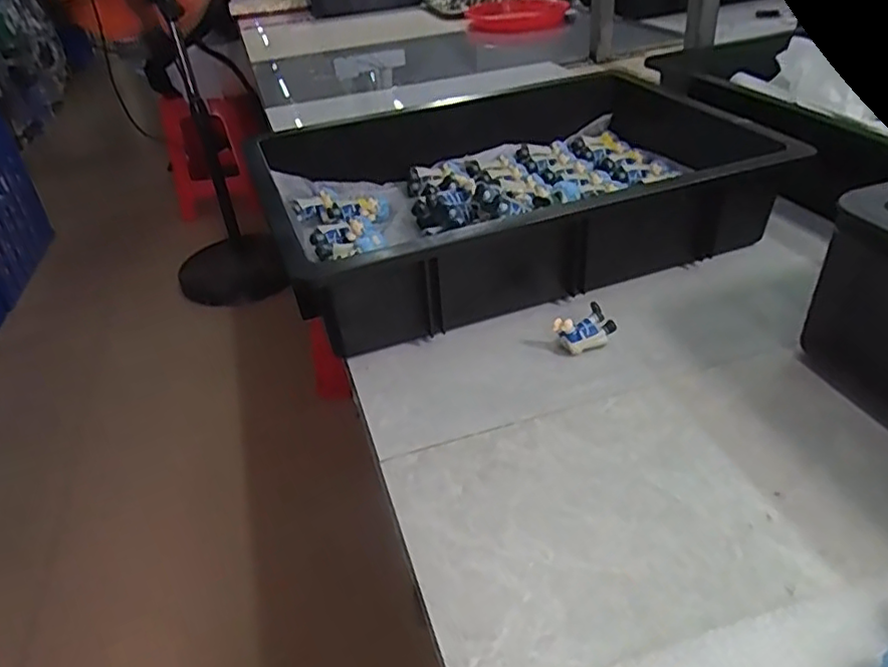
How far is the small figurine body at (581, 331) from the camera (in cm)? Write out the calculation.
Edges: (560, 345), (612, 319)
Physical size ~ 4.5 cm
Size in the image = sqrt((612 - 560)**2 + (345 - 319)**2) = 58 px
Focal length ~ 650 px
Distance from the camera = focal length * physical size / size in the image = 650 * 4.5 / 58 = 50.4 cm
